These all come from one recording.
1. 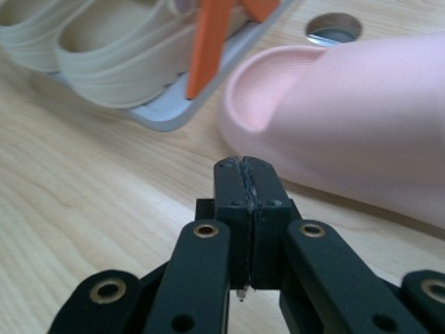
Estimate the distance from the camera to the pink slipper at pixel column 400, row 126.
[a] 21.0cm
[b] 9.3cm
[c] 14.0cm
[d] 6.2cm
[c] 14.0cm
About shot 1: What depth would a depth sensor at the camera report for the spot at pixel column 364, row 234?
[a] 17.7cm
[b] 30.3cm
[a] 17.7cm
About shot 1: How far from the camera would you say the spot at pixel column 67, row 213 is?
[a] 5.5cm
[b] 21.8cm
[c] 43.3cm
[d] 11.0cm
[b] 21.8cm
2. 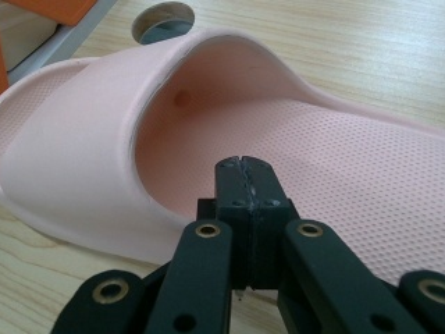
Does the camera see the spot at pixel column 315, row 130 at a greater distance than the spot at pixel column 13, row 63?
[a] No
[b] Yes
[a] No
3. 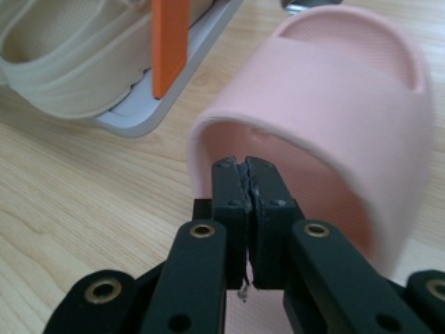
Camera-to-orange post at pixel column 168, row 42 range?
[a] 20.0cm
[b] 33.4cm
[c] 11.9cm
[a] 20.0cm
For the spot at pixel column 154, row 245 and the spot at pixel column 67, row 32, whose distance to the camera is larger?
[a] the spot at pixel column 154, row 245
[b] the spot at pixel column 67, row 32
[b] the spot at pixel column 67, row 32
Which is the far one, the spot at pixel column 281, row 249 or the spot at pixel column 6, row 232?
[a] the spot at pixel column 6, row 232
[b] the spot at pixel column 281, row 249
[a] the spot at pixel column 6, row 232
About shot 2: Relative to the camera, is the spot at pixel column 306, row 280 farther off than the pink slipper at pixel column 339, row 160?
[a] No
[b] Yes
[a] No
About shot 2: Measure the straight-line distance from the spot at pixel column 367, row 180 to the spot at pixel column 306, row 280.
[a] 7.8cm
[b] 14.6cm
[a] 7.8cm
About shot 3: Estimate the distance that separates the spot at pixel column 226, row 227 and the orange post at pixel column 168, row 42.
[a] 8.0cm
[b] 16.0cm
[b] 16.0cm
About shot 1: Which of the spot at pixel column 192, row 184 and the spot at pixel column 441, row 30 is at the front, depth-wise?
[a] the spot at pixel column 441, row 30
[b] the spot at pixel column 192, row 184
[b] the spot at pixel column 192, row 184
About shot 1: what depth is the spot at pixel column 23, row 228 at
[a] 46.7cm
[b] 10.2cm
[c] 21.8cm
[c] 21.8cm
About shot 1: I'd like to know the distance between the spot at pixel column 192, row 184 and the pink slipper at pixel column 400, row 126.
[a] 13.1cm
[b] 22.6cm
[a] 13.1cm
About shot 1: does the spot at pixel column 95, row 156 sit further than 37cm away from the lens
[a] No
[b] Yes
[a] No
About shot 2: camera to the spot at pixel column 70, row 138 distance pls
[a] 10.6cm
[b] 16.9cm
[a] 10.6cm
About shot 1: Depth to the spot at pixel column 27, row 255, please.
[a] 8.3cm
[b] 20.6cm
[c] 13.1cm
[b] 20.6cm
